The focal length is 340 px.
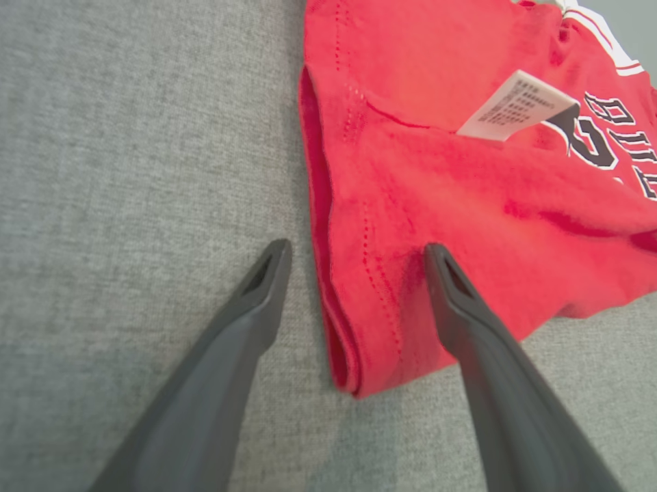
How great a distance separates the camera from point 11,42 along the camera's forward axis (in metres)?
0.08

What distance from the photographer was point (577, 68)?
216 millimetres

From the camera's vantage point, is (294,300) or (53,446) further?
(294,300)

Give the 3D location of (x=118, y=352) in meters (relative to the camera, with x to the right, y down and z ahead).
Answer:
(-0.045, 0.023, 0.073)

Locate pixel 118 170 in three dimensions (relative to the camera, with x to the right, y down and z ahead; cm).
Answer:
(-5.1, -1.8, 8.2)

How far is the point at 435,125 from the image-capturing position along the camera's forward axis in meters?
0.13

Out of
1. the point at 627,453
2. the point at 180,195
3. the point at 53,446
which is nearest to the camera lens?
the point at 53,446

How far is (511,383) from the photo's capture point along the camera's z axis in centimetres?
6.3

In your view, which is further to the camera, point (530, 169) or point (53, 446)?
point (530, 169)

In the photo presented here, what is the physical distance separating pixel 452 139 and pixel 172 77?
0.10 m

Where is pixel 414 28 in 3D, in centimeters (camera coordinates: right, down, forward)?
(3.9, -10.0, 14.6)

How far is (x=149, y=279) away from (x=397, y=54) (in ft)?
0.42

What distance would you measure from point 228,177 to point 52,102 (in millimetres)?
44

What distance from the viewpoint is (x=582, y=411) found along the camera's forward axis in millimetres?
130

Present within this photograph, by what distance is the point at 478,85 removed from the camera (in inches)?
6.28

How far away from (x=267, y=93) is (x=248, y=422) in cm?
9.4

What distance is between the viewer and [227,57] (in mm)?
103

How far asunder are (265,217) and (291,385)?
4.5 centimetres

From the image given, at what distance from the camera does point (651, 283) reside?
0.17m

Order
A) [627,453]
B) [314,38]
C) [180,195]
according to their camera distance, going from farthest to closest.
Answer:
[627,453] > [314,38] > [180,195]

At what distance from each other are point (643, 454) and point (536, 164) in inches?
5.72

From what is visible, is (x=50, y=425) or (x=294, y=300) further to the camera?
(x=294, y=300)

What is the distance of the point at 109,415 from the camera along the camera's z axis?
0.230 feet
